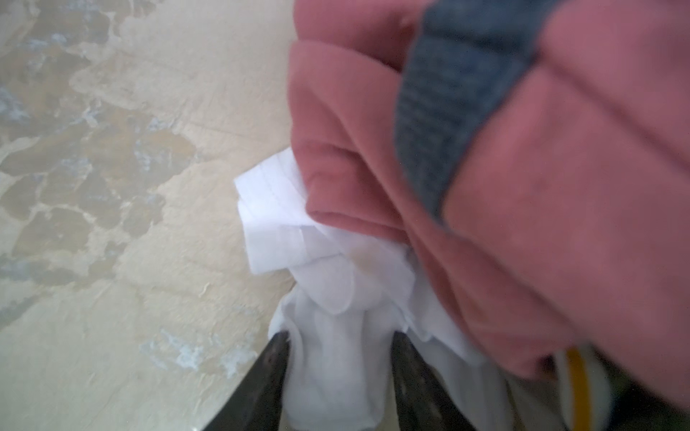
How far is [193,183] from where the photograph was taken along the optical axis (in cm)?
10.9

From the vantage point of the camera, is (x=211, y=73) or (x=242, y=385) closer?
(x=242, y=385)

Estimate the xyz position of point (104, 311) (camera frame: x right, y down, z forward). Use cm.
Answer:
(-9.7, 3.8, 9.9)

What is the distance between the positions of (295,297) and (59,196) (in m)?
0.11

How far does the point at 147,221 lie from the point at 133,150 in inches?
1.27

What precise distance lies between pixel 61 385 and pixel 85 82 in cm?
12.3

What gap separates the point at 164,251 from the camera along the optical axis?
104mm

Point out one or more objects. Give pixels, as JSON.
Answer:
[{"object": "pink garment", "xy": [523, 187]}]

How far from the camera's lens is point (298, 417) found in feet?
0.28

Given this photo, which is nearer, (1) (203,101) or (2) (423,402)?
(2) (423,402)

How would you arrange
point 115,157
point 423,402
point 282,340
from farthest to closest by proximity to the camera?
point 115,157, point 282,340, point 423,402

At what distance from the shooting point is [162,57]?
4.69 inches

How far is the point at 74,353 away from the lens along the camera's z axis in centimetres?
9.6

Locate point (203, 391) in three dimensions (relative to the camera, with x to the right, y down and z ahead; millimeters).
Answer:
(-54, 66, 96)

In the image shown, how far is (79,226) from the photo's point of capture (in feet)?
0.34

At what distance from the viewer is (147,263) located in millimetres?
103

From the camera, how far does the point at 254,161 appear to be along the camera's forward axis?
11.3cm

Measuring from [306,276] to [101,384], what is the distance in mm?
90
